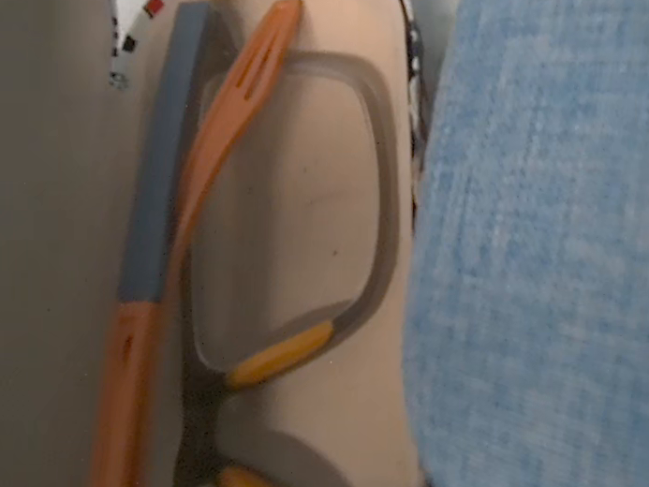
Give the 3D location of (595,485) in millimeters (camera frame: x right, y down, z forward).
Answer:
(27, 22, 62)

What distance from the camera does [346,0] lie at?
4.59 inches

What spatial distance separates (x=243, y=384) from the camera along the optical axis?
117mm

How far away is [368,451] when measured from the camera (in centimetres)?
10.6

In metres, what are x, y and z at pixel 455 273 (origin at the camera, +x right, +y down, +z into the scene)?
(0.016, 0.003, 0.074)

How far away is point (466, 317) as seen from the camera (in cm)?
7.2

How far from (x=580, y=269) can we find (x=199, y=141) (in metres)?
0.079

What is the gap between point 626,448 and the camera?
61mm

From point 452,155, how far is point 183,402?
72 mm

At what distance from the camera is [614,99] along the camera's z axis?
65 millimetres

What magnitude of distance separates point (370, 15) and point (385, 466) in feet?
0.238

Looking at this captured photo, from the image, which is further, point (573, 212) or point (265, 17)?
point (265, 17)

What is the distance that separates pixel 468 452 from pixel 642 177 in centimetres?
3.4

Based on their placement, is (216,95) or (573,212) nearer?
(573,212)

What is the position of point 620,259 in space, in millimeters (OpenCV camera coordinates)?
(31, 2, 63)

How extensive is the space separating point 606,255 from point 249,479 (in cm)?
7.2

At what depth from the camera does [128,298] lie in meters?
0.119

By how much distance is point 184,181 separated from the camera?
123 millimetres

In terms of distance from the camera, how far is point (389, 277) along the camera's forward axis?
4.27 inches

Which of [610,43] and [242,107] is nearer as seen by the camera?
[610,43]

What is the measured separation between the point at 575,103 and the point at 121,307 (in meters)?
0.085
